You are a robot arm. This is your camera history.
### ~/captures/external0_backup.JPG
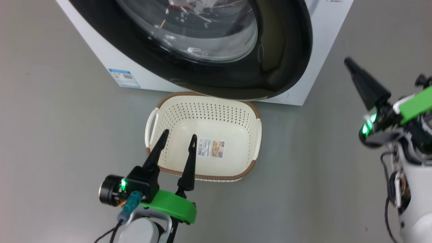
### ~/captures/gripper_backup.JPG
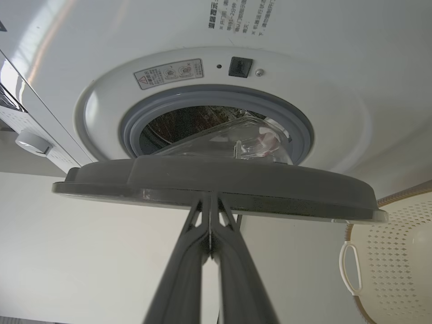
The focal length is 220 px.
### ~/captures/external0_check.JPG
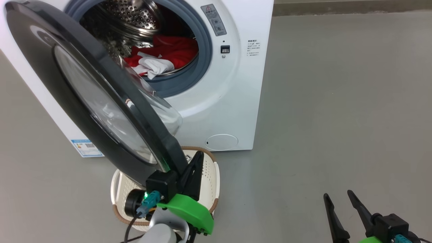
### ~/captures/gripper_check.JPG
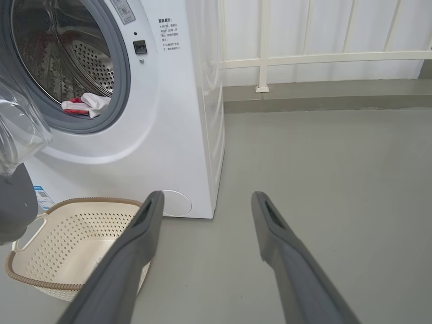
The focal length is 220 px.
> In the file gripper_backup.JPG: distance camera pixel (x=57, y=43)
203 mm.
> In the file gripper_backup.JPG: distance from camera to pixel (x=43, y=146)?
363 mm.
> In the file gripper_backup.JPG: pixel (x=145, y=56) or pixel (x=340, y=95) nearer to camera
Pixel (x=145, y=56).
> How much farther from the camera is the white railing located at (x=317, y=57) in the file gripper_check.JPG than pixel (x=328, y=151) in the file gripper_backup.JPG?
866 mm.
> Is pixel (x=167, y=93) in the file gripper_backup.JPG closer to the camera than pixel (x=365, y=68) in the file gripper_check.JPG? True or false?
True.
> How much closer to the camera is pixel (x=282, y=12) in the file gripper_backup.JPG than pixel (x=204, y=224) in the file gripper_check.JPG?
473 mm.
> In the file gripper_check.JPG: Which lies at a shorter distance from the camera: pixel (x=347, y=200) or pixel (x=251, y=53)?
Pixel (x=347, y=200).
